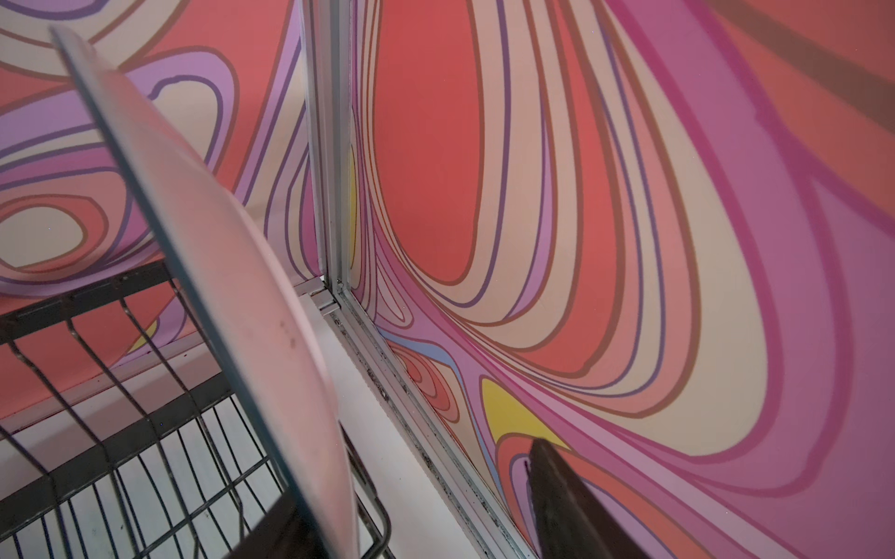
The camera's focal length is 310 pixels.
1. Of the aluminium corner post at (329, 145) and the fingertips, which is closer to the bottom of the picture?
The fingertips.
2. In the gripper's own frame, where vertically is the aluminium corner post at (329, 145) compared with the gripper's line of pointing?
0.056m up.
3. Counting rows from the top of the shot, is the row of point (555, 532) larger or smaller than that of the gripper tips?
Larger.
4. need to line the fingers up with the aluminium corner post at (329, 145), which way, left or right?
Left.
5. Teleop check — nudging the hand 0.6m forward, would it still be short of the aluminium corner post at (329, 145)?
No.
